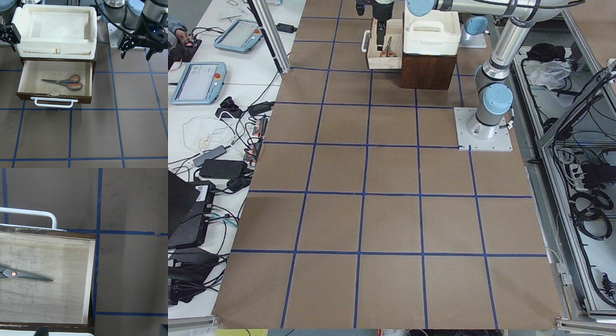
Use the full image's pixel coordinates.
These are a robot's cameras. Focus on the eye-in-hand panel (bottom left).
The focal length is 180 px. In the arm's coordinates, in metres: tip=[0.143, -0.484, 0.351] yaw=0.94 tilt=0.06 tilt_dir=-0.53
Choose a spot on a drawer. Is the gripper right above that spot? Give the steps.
Drawer: pixel (88, 282)
Where the gripper would land: (92, 264)
Error right in the picture ≈ -0.012 m
Error up in the picture ≈ -0.014 m
Picture right, in the arm's axes = (cos(yaw), sin(yaw)) = (cos(0.94), sin(0.94)) = (0.590, 0.808)
Picture up, in the arm's axes = (-sin(yaw), cos(yaw)) = (-0.808, 0.590)
Move = error right × picture right + error up × picture up = -0.012 × (0.590, 0.808) + (-0.014) × (-0.808, 0.590) = (0.004, -0.018) m
Target = tip + move = (0.143, -0.484) + (0.004, -0.018) = (0.147, -0.502) m
Length of the move = √(0.004² + (-0.018)²) = 0.018 m
Lined up (within 0.02 m)? 0.018 < 0.02, so yes
